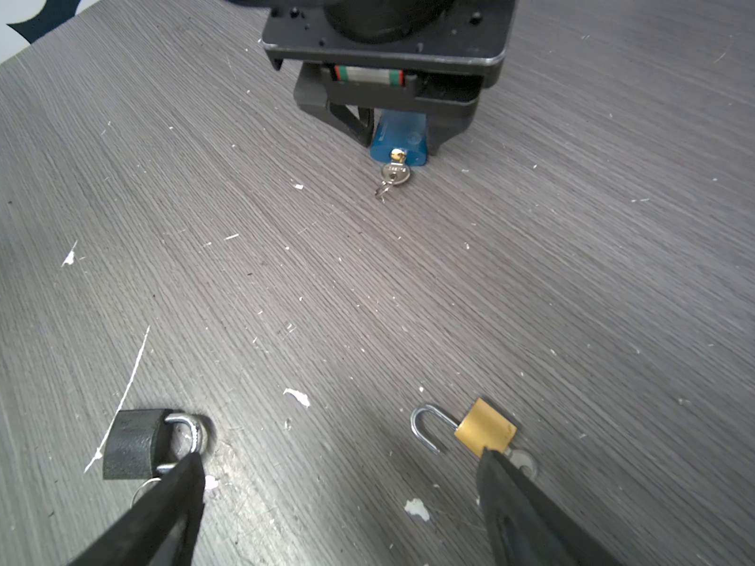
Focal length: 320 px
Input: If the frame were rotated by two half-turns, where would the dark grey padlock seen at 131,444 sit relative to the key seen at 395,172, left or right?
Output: Left
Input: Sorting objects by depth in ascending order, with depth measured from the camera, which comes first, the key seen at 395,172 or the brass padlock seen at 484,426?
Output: The brass padlock
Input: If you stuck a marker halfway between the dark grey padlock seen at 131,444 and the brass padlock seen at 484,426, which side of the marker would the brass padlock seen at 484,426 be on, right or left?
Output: Right
